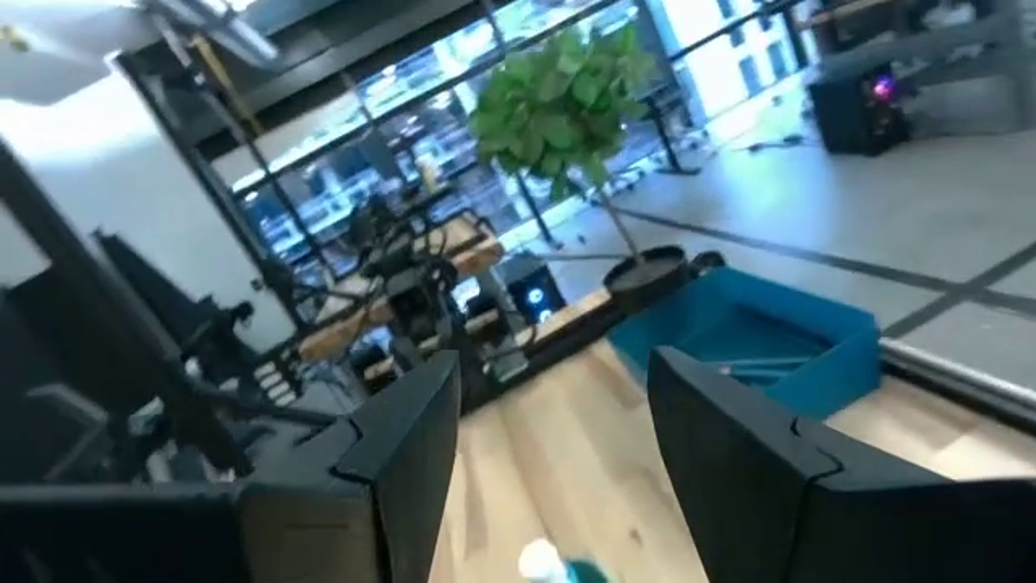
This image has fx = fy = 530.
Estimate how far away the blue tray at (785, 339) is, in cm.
58.5
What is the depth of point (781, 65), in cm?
433.5
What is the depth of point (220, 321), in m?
1.844
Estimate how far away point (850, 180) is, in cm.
296.9
